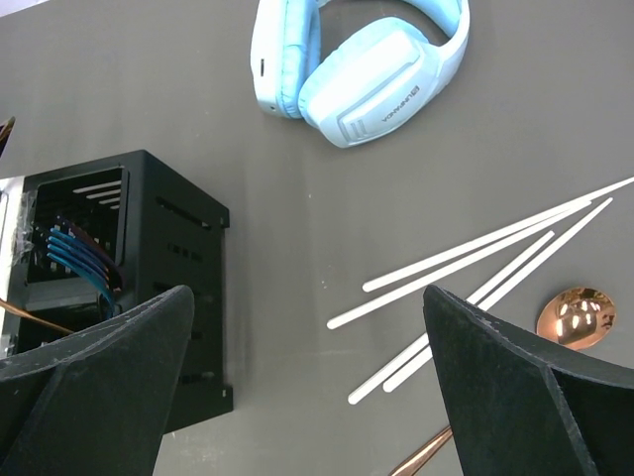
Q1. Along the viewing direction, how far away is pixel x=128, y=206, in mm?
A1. 258 mm

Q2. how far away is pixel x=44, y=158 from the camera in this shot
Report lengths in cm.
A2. 47.4 cm

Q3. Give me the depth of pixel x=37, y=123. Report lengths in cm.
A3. 49.3 cm

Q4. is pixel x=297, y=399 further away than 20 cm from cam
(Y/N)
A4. Y

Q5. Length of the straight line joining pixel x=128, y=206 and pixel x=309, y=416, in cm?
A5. 21.5 cm

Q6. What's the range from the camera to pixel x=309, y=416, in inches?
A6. 12.6 in

